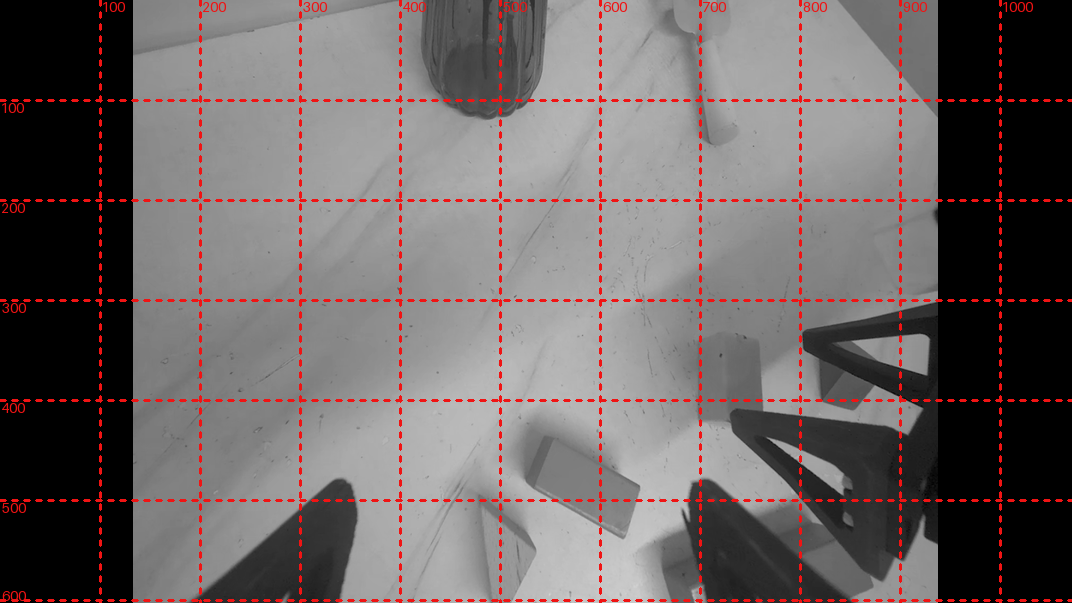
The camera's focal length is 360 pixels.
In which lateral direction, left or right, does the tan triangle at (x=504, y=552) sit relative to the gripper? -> Left.
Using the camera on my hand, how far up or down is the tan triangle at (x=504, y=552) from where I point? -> 117 millimeters down.
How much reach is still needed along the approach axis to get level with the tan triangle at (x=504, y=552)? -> 54 millimeters.
